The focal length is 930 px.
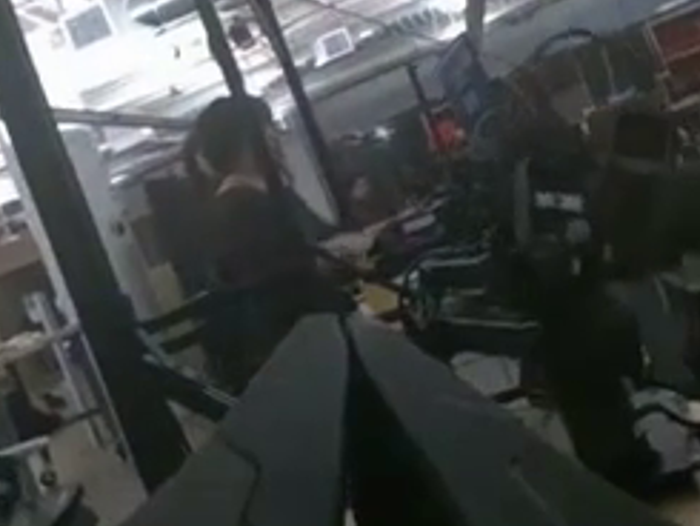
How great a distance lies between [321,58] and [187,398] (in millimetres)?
4317

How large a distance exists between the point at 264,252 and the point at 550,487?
245.5 cm

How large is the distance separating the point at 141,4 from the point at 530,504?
5.238 metres

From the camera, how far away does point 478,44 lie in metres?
5.081

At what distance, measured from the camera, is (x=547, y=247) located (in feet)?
2.280

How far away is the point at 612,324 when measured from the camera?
752mm

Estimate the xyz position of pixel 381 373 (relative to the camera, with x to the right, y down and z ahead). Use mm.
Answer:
(3, 11, 93)

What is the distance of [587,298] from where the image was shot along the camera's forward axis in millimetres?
744

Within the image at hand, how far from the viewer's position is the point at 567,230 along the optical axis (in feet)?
2.141

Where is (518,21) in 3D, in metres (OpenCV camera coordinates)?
(0.907, -1.316, 5.097)

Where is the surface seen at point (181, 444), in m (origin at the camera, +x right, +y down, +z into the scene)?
(-0.152, 0.162, 0.834)

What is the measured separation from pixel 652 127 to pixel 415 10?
452.4 cm

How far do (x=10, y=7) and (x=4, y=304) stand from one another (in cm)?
463.5

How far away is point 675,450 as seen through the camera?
29.92 inches

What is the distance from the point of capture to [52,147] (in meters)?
0.817

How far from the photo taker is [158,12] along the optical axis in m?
4.976

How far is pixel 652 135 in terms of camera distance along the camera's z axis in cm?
66.3
